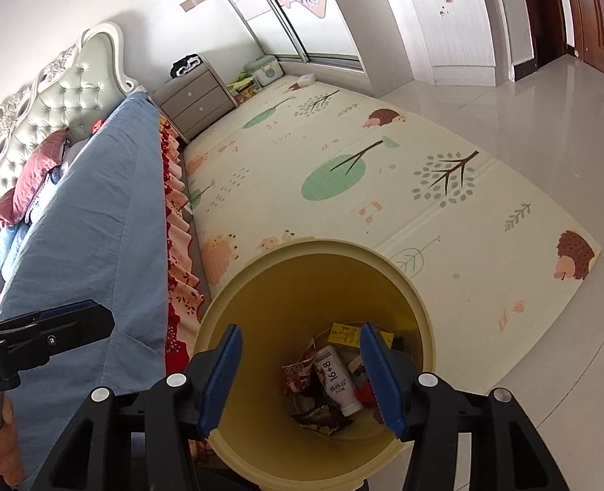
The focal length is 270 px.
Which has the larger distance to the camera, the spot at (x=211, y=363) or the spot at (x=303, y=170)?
the spot at (x=303, y=170)
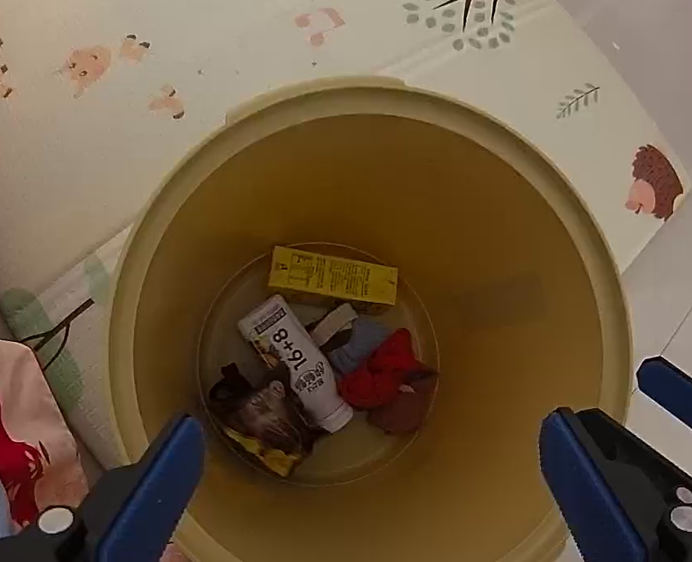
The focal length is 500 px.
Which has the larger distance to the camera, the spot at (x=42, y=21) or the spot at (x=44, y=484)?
the spot at (x=42, y=21)
